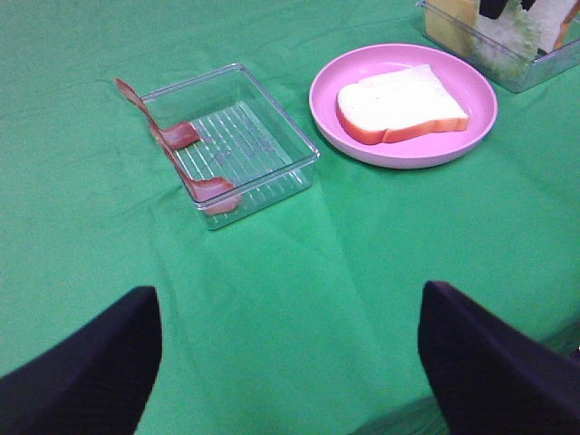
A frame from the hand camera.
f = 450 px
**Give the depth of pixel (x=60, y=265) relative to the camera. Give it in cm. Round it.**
Close to 43cm.

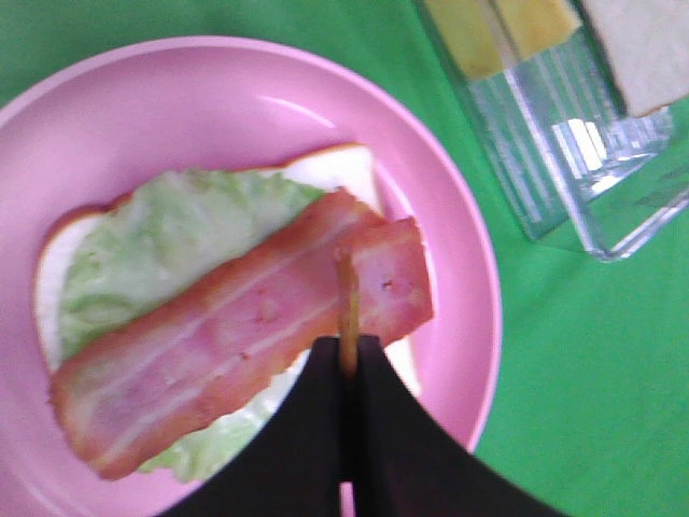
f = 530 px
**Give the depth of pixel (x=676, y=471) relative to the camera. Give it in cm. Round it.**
Close to 32cm.

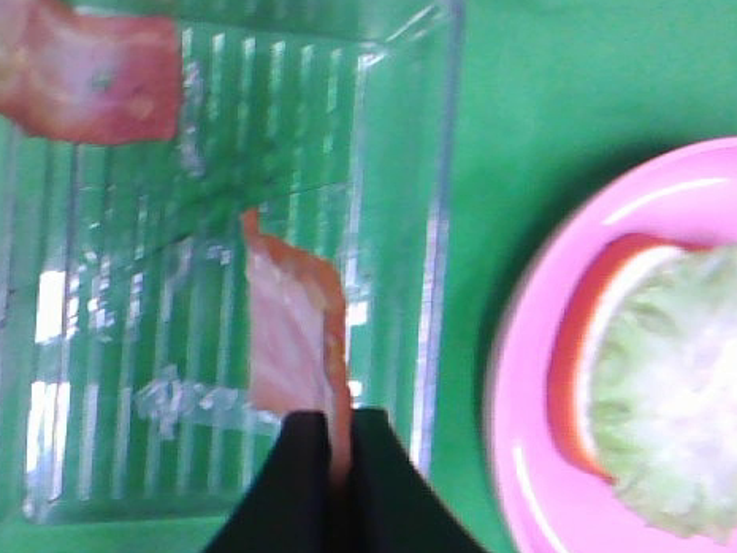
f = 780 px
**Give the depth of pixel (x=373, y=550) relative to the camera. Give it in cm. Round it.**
Close to 8cm.

